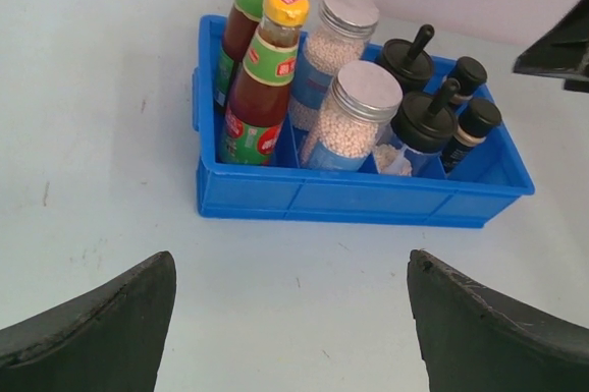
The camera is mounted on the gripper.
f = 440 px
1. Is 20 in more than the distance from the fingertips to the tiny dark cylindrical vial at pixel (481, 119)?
Yep.
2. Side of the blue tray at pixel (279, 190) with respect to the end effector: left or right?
Left.
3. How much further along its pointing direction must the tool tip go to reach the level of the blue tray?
7.3 in.
